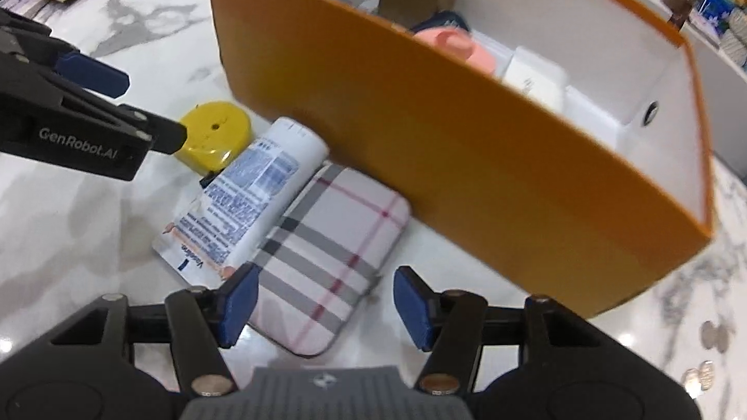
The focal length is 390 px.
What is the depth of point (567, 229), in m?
0.149
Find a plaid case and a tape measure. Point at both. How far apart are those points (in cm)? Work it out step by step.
Plaid case: at (323, 256), depth ≈ 19.1 cm
Tape measure: at (219, 130), depth ≈ 23.8 cm
Difference across the image ≈ 9.6 cm
Depth difference = 23.8 - 19.1 = 4.7 cm
Distance = √(difference across the image² + depth difference²) = √(9.6² + 4.7²) = 10.7 cm
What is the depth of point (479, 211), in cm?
18.2
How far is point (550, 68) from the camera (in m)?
0.270
